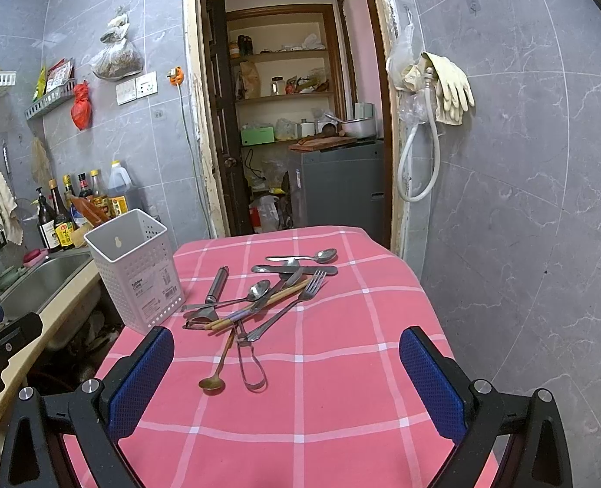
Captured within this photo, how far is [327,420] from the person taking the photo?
21.8cm

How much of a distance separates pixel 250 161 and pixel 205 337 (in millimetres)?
1892

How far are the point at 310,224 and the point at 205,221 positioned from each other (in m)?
0.583

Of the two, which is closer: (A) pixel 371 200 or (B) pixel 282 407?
(B) pixel 282 407

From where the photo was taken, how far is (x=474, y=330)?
0.710 meters

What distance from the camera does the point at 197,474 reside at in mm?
153

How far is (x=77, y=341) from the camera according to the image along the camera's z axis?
672mm

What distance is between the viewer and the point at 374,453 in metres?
0.177

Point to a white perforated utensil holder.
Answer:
(137,270)

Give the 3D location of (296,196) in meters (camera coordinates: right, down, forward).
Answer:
(-0.020, -0.273, 1.511)

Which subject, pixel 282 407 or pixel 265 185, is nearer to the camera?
pixel 282 407

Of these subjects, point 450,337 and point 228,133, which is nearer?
point 450,337

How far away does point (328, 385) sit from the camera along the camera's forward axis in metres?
0.258

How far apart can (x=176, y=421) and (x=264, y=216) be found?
168.8 cm

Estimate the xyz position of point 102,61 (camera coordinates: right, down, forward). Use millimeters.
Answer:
(-656, -635, 556)

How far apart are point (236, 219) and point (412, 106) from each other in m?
1.277

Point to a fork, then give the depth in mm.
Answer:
(304, 292), 425 mm

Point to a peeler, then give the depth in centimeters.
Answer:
(216,285), 44.5 centimeters

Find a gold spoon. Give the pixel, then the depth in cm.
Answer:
[212, 384], 25.0 cm

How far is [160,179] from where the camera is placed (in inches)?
33.80

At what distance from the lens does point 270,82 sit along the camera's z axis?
1.901 meters
